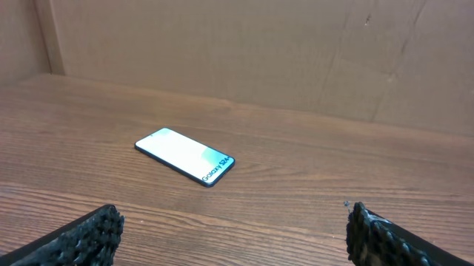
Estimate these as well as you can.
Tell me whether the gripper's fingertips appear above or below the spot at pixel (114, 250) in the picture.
Above
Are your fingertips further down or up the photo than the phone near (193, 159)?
Down
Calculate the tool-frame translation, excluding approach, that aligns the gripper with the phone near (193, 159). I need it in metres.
Left: 0.070 meters, then down: 0.134 meters
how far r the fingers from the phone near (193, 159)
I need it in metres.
Approx. 0.298 meters
